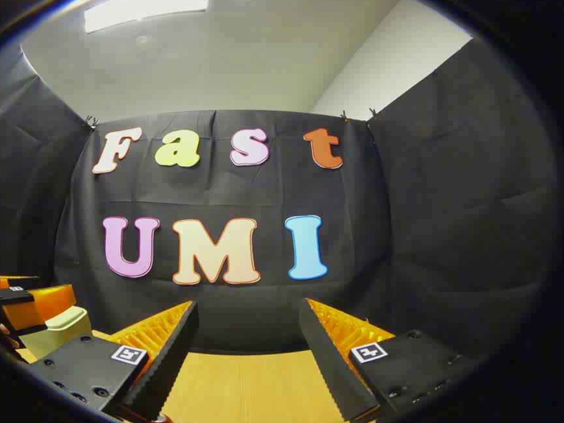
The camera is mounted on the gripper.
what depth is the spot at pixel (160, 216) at I'd say 822 millimeters.
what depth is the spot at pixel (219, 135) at I'd say 1041 millimeters.
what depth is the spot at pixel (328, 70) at I'd say 1907 millimeters.
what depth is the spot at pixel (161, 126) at I'd say 1017 millimeters.
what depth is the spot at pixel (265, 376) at I'd say 503 millimeters.
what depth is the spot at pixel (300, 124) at I'd say 1192 millimeters.
